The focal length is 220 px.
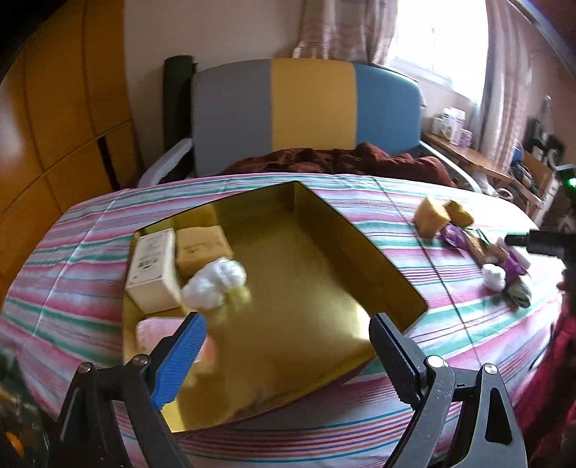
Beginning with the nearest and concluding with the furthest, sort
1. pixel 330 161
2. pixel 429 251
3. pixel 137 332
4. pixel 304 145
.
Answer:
pixel 137 332 < pixel 429 251 < pixel 330 161 < pixel 304 145

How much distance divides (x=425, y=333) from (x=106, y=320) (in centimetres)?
40.4

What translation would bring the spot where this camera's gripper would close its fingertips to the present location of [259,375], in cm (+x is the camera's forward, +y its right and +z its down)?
(5.4, -2.6, 8.2)

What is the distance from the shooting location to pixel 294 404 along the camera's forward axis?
0.163 m

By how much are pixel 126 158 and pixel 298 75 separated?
1.024 m

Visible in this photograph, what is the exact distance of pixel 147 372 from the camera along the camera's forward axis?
6.2 centimetres

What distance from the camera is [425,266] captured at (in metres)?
0.281

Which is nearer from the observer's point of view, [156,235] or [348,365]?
[348,365]

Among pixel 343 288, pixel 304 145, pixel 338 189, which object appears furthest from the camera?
pixel 304 145

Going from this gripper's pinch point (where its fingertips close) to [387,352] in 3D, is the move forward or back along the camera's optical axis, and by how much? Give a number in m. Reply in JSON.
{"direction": "back", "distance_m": 0.045}

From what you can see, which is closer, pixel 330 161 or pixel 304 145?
pixel 330 161

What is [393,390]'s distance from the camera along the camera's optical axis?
0.163 meters

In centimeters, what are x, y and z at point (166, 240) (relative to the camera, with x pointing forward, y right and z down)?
(25.0, -15.2, -1.4)

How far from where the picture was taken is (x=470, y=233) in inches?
12.78

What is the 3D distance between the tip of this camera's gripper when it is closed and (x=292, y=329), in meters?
0.102

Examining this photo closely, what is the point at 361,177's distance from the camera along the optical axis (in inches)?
19.11

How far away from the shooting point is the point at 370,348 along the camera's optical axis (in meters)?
0.201

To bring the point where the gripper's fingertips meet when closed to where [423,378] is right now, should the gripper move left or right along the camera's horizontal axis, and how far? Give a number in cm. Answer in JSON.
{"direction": "right", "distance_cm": 5.1}

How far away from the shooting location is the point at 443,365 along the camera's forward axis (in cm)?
6.1

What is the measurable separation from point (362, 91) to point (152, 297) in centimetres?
108.3

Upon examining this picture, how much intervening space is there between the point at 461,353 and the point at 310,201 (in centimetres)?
29.8

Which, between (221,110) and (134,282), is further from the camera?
(221,110)

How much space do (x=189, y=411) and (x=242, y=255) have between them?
208 mm

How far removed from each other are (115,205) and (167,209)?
210mm

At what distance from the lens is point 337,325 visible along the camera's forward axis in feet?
0.733

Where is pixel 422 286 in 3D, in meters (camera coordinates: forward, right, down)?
(0.253, 0.183, 0.047)

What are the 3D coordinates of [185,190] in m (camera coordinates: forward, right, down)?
(0.452, -0.228, -0.139)
